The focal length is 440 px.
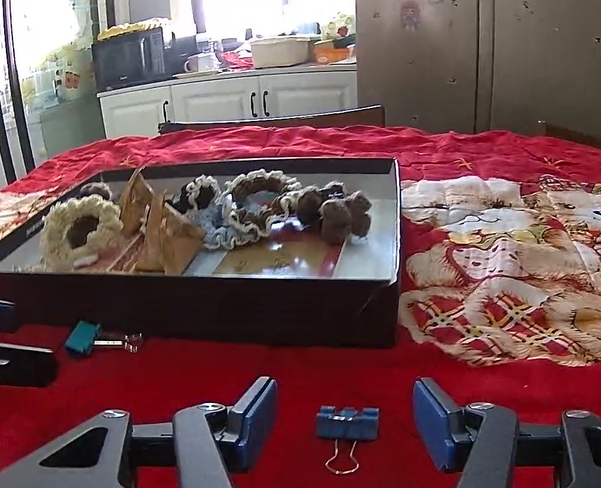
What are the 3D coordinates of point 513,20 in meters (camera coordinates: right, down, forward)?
(0.654, -0.733, 1.156)

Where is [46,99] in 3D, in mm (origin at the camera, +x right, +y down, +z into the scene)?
(-1272, -732, 1839)

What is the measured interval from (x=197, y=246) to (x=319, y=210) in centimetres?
9.4

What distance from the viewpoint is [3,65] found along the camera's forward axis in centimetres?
151.6

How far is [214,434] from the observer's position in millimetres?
81

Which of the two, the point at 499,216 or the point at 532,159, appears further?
the point at 532,159

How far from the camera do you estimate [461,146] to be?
1.829 ft

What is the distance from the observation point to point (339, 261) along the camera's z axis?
29.5 centimetres

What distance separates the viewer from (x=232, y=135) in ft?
2.156

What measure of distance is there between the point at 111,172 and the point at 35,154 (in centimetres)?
179.2

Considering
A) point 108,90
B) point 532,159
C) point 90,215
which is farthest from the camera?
point 108,90

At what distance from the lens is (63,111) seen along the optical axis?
196.6 cm

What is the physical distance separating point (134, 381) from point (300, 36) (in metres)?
1.935

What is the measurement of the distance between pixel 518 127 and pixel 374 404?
1.385 meters

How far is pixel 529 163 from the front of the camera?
469 millimetres

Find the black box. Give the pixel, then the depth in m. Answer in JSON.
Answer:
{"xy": [232, 310], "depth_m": 0.226}

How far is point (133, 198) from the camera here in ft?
1.206

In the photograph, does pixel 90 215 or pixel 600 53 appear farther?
pixel 600 53
